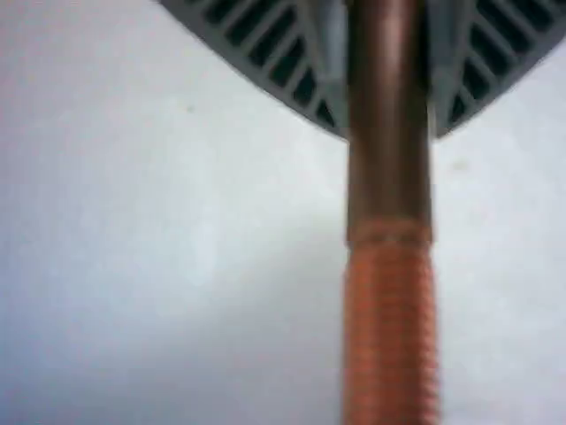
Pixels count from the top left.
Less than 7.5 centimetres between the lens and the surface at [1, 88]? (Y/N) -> N
